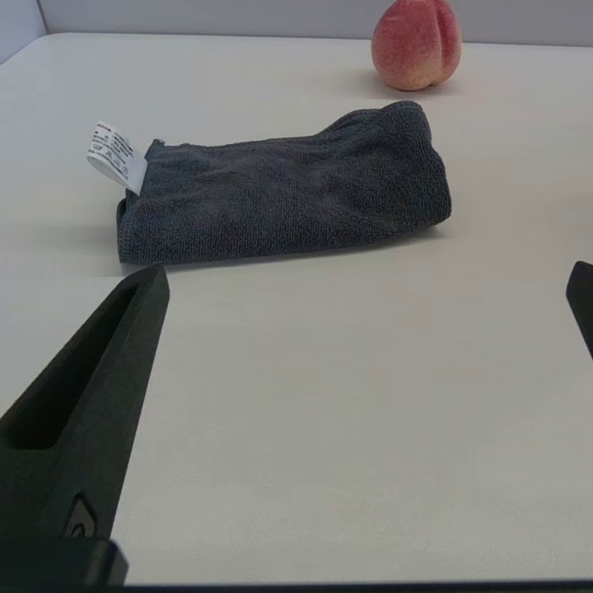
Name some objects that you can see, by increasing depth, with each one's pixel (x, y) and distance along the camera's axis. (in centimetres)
- dark gray cloth: [375, 175]; 30.2 cm
- peach: [417, 44]; 43.7 cm

